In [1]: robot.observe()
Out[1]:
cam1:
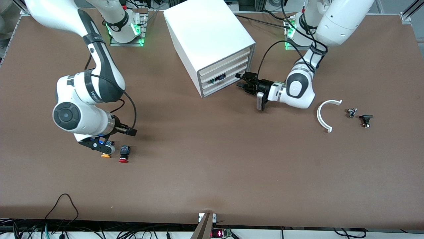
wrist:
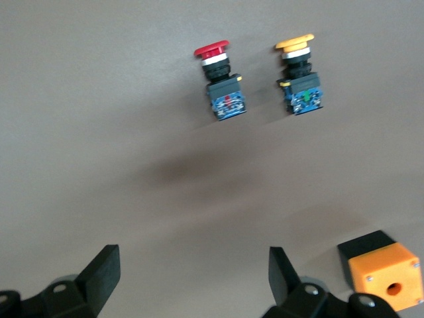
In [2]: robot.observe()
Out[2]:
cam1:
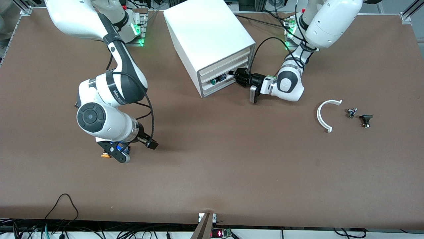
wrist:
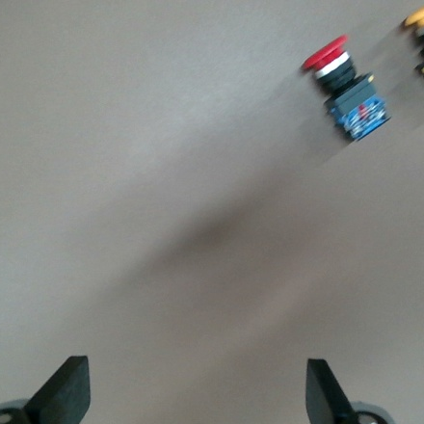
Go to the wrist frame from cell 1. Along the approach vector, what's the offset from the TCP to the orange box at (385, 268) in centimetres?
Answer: approximately 14.4 centimeters
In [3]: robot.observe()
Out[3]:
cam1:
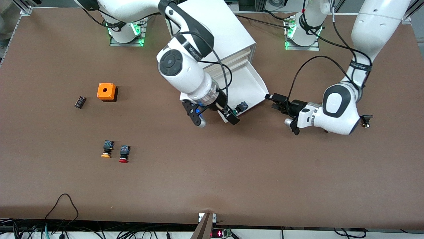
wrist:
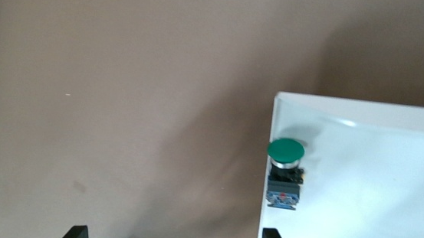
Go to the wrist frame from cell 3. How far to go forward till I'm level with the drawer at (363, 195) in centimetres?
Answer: approximately 16.2 centimeters
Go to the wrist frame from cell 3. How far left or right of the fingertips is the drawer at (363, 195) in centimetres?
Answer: right 19.9 centimeters
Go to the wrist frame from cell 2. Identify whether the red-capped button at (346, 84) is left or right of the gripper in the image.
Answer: right
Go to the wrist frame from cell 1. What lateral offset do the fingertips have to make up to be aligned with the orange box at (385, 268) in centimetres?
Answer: right 22.8 centimeters
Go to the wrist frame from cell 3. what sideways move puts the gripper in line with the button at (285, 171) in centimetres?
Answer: right 10.6 centimeters
